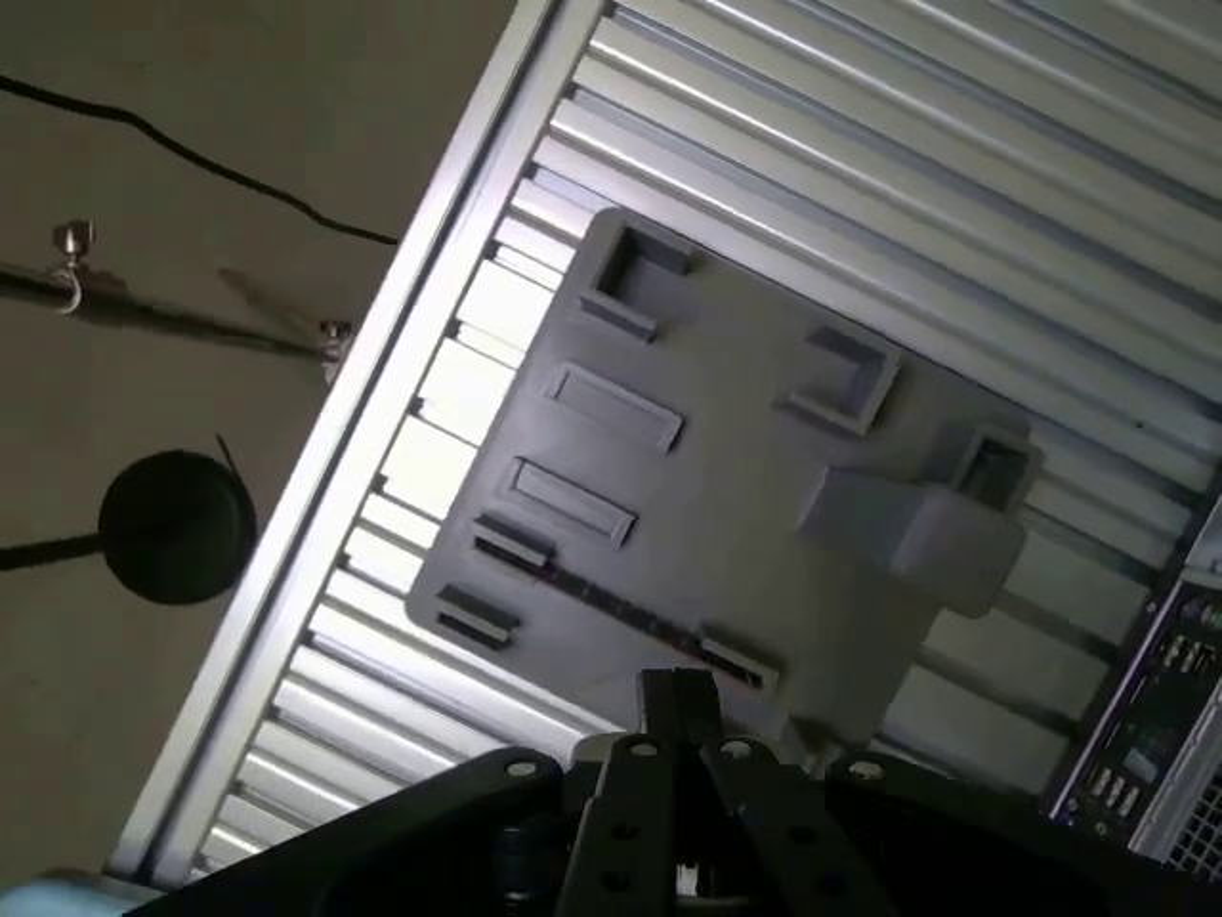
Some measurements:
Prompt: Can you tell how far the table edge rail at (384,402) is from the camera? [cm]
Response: Close to 34.3 centimeters.

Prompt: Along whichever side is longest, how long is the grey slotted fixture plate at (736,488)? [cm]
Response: It's about 21.7 centimeters long.

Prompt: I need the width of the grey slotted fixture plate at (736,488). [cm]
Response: That'd be about 15.4 centimeters.

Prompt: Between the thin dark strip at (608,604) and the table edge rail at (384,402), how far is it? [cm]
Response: About 13.6 centimeters.

